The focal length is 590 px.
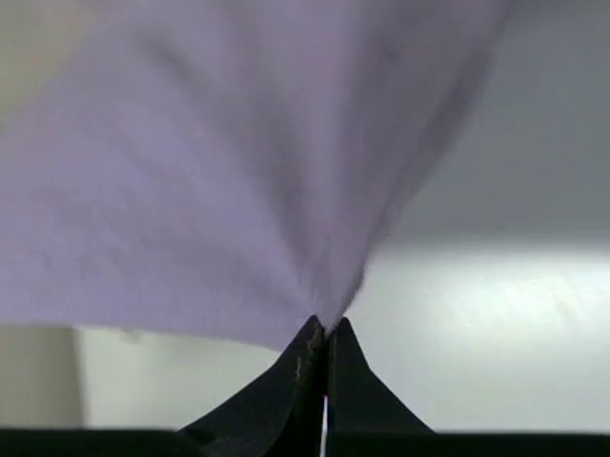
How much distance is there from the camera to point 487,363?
41.6 centimetres

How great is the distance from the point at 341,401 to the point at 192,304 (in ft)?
0.583

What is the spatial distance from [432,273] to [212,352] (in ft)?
1.004

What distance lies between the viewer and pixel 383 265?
48.9 centimetres

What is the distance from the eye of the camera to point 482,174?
42.6cm

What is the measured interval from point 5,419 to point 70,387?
0.094 metres

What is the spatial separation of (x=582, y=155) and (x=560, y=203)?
34 mm

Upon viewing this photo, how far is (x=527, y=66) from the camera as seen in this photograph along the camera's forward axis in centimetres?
40.4

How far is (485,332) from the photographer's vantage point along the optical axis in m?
0.418

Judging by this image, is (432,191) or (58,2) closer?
(432,191)

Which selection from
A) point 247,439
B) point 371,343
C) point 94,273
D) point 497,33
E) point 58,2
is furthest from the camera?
point 58,2

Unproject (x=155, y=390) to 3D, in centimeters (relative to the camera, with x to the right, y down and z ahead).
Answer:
(-18.7, 20.4, 74.0)

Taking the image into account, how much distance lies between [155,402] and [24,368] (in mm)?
248

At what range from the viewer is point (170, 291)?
0.263m

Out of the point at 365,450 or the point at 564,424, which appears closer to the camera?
the point at 365,450

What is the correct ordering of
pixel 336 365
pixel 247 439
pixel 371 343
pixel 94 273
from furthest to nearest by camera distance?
pixel 371 343 → pixel 94 273 → pixel 336 365 → pixel 247 439

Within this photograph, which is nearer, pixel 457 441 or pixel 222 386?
pixel 457 441

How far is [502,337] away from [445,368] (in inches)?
2.19

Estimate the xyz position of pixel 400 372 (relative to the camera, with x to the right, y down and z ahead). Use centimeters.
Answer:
(7.9, 11.9, 47.2)

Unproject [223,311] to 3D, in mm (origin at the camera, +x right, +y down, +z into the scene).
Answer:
(-34, 36, 252)

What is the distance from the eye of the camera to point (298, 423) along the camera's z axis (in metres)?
0.083

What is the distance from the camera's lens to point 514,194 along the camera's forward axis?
1.335ft

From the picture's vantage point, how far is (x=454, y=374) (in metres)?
0.436
